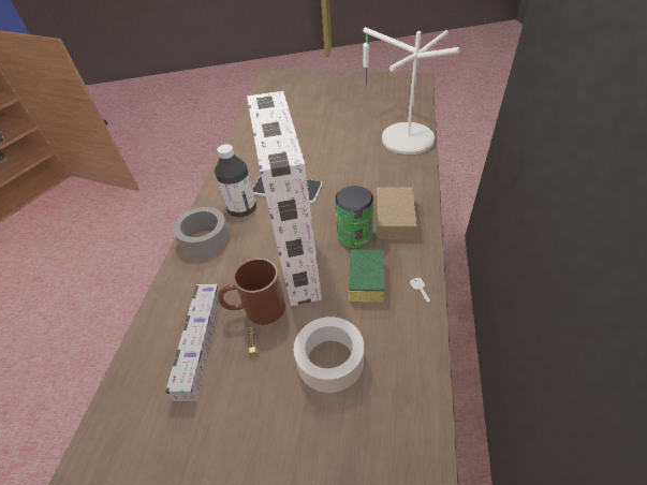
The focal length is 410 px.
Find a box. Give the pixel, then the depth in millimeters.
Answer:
(194, 344), 675 millimeters

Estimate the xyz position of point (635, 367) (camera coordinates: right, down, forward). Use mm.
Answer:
(444, 177, 552)

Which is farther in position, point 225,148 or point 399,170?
point 399,170

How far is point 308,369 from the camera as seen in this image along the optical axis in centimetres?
61.8

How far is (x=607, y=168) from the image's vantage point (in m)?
0.679

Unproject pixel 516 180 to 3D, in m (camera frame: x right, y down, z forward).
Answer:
(0.556, -0.177, 1.169)

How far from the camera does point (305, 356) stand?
0.634 meters

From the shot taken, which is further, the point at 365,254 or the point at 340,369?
the point at 365,254

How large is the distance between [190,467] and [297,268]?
1.091 ft

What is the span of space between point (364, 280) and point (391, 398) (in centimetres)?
21.2

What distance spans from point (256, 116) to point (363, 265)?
316 millimetres

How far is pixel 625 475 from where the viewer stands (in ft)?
1.805

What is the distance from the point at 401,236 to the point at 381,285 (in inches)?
6.40

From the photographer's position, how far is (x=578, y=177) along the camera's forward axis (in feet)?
2.567

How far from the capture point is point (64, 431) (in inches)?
54.31

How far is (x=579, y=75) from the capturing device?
819mm

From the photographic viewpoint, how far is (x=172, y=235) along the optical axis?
6.563 feet
